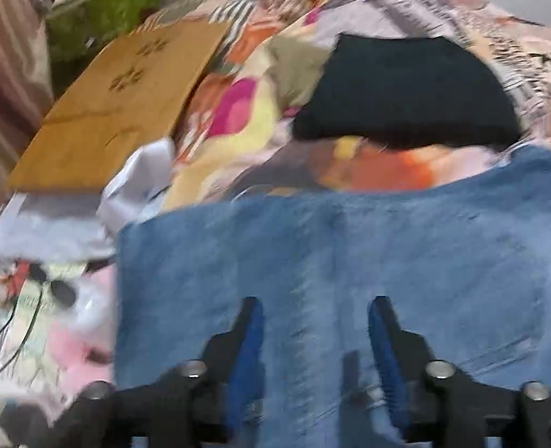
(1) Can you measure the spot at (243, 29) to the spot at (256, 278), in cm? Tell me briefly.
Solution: roughly 80.8 centimetres
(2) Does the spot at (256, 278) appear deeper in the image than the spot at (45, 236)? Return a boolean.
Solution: False
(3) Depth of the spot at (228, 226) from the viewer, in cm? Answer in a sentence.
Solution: It's roughly 19.3 centimetres from the lens.
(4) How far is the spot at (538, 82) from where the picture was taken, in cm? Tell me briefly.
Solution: Looks like 31.8 centimetres.
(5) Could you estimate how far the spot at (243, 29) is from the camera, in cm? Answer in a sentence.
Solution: The spot at (243, 29) sits about 77.3 centimetres away.
